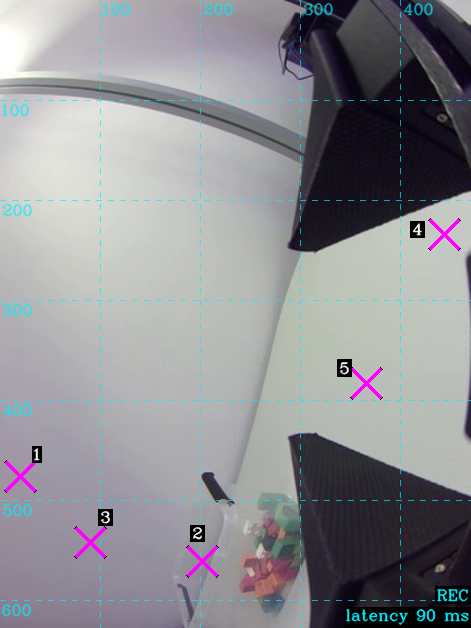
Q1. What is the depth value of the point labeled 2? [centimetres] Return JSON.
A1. {"estimate_cm": 44.8}

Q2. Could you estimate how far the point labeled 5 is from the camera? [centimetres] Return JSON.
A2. {"estimate_cm": 42.1}

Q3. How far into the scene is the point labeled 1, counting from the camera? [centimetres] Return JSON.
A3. {"estimate_cm": 55.1}

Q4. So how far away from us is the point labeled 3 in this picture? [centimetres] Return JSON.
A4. {"estimate_cm": 58.3}

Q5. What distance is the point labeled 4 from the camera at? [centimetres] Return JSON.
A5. {"estimate_cm": 34.0}

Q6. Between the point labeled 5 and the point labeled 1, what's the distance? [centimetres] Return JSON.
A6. {"estimate_cm": 85.4}

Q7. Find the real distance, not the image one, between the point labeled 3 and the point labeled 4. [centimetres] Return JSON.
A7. {"estimate_cm": 106.4}

